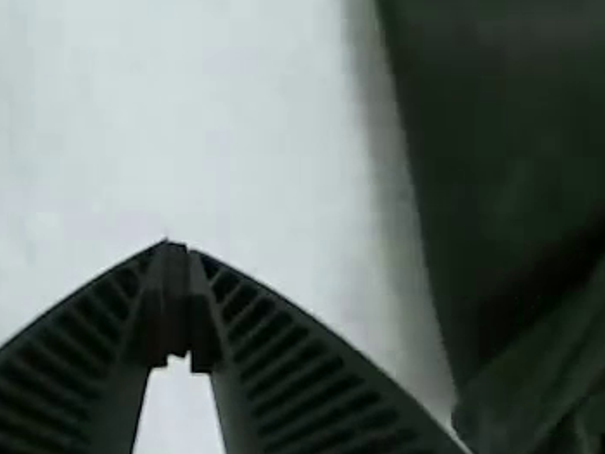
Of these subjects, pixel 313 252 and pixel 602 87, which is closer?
pixel 602 87

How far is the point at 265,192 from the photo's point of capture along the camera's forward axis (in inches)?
8.01

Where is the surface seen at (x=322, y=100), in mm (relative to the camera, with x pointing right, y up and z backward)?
(5, 32, -197)

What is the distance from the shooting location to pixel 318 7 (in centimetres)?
19.1

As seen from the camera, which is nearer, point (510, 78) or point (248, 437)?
point (248, 437)

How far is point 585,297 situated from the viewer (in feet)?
0.568

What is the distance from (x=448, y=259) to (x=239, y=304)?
0.283 feet

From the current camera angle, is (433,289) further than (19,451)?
Yes

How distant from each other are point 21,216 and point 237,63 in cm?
7.2

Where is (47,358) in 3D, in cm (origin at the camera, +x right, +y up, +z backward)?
(-3.3, -1.7, -10.0)

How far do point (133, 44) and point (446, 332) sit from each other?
0.351 ft

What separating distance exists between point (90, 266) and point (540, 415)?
11.6 cm

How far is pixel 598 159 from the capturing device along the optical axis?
0.575ft

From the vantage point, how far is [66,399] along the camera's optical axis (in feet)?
0.310

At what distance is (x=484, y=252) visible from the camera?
188mm

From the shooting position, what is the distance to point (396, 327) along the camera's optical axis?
21.3cm

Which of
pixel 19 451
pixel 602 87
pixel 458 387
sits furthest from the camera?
pixel 458 387

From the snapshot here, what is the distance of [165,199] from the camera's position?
8.03 inches

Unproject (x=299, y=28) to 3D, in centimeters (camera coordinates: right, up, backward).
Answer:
(0.0, 5.0, -19.2)

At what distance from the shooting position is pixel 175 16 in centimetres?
19.1

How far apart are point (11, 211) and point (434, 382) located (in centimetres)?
12.3

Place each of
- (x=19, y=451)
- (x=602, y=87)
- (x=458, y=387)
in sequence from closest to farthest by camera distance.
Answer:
(x=19, y=451) < (x=602, y=87) < (x=458, y=387)
